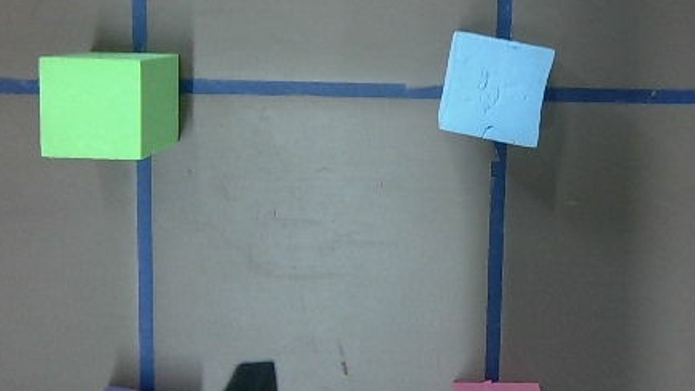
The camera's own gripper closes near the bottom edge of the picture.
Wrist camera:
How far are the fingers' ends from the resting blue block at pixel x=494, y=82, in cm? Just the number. 28.9
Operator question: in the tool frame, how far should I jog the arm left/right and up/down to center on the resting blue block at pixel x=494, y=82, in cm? right by 1.9, then up by 4.3
